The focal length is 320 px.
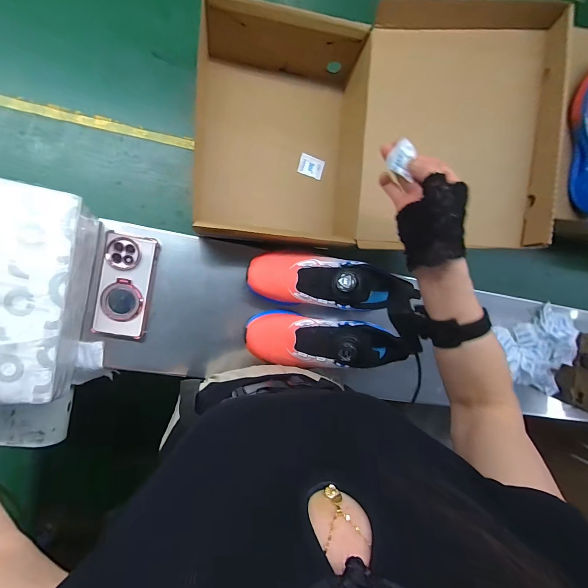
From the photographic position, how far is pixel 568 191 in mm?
573

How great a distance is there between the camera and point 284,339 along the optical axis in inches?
19.87

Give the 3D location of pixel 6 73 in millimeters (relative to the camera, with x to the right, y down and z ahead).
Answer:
(-471, -357, 542)

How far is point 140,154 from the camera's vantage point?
0.556m

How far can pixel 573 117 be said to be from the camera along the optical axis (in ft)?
1.829

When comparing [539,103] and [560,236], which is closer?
[539,103]

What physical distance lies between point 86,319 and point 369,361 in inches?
17.58

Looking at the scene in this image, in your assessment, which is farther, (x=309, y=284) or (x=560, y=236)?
(x=560, y=236)

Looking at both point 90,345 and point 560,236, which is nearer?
point 90,345

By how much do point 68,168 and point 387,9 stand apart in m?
0.543

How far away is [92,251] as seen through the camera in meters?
0.499

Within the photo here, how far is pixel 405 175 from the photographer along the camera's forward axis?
0.359 meters

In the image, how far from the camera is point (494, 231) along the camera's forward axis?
499 mm

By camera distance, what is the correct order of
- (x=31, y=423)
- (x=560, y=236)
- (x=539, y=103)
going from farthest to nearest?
1. (x=560, y=236)
2. (x=31, y=423)
3. (x=539, y=103)

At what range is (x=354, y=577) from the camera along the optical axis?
15.3 centimetres

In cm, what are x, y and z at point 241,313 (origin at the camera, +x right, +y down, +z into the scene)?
(-9.5, 3.6, 57.0)

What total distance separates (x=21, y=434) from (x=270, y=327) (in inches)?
19.27

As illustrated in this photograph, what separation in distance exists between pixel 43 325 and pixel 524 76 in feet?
2.489

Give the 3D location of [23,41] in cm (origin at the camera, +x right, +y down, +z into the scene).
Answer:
(-43.9, -40.7, 54.1)

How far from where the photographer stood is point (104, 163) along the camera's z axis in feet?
1.791

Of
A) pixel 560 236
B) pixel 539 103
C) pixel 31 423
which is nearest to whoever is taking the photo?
pixel 539 103

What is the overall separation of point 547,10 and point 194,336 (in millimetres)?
712

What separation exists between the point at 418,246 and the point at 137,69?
22.31 inches
